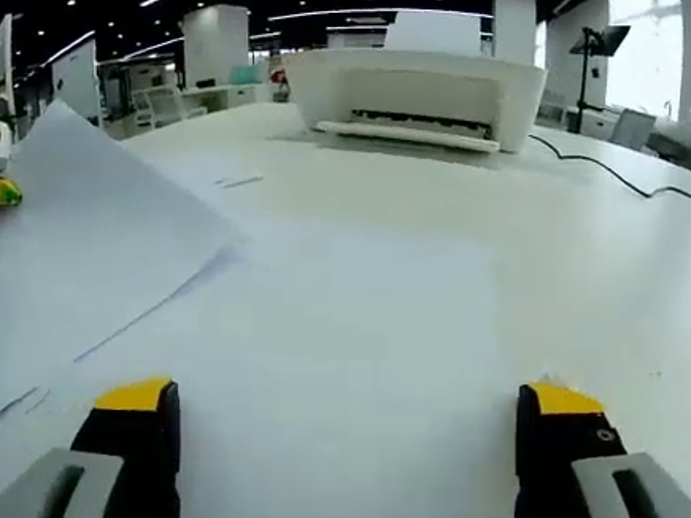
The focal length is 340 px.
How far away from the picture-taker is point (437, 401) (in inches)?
4.64

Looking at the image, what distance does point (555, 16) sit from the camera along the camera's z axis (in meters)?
3.986

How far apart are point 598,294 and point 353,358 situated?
0.520 ft

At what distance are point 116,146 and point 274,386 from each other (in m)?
0.244

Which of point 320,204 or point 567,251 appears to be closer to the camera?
point 567,251

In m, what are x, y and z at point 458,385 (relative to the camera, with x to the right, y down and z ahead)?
(0.045, 0.052, 0.124)

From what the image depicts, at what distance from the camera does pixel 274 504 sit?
0.082m

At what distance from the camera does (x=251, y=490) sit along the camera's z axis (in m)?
0.086

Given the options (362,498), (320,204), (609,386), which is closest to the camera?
(362,498)

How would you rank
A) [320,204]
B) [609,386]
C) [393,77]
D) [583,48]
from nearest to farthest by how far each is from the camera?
[609,386]
[320,204]
[393,77]
[583,48]

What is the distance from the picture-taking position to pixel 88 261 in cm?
19.4

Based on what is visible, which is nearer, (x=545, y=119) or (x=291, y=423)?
(x=291, y=423)

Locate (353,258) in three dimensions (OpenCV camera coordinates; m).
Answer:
(0.005, 0.000, 0.208)

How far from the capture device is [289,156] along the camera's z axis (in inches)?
16.52

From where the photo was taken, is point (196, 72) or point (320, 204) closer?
point (320, 204)

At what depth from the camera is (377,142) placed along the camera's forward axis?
495 millimetres

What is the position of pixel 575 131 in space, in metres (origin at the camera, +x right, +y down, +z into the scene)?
(1.968, -1.054, 2.197)

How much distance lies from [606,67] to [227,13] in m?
5.977

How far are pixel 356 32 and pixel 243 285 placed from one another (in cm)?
649.5

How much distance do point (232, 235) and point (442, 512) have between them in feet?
0.700

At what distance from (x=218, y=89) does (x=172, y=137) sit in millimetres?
3278

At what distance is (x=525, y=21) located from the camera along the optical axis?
3724 millimetres

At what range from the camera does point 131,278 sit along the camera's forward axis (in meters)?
0.182
